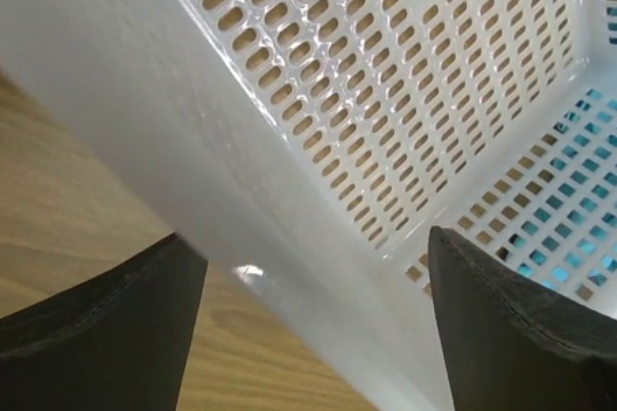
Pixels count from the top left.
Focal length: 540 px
* **fingertip-to-white basket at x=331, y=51 lateral offset:** Right: 4 millimeters
* **forward distance from fingertips along the approach axis to the white basket:** 109 millimeters
